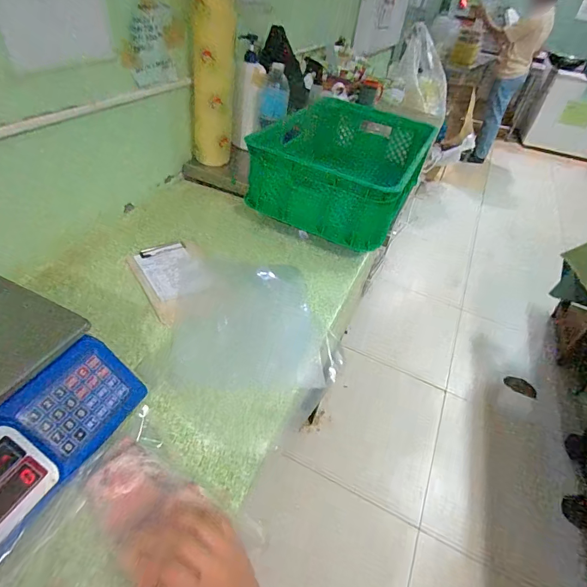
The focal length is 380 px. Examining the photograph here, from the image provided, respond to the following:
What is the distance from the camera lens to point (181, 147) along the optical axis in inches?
40.07

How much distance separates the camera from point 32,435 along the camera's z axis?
434 mm

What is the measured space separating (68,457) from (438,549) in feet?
3.771

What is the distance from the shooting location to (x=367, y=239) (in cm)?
90.2

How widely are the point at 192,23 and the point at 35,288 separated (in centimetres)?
68.2

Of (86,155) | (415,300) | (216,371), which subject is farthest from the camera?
(415,300)

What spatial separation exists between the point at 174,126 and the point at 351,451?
1.223m

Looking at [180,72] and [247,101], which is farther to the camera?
[247,101]

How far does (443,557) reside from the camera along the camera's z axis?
1.147 m

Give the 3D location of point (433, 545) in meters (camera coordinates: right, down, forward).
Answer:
(0.419, 0.760, 1.169)

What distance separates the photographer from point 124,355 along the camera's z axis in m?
0.603

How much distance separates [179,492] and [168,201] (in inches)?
28.65

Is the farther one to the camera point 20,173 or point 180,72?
point 180,72

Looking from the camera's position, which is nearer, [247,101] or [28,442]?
[28,442]

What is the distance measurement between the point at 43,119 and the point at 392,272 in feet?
5.686

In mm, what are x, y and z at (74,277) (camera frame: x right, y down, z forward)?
(-423, -32, 719)

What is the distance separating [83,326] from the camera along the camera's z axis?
0.497 meters

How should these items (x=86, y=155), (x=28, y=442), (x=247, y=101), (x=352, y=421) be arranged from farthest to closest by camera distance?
1. (x=352, y=421)
2. (x=247, y=101)
3. (x=86, y=155)
4. (x=28, y=442)

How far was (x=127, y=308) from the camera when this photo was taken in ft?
2.228

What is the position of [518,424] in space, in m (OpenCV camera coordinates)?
(0.949, 0.552, 1.641)

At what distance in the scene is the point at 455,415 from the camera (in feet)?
4.997

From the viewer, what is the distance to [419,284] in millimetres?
2040

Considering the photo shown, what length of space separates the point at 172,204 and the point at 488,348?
5.781 ft
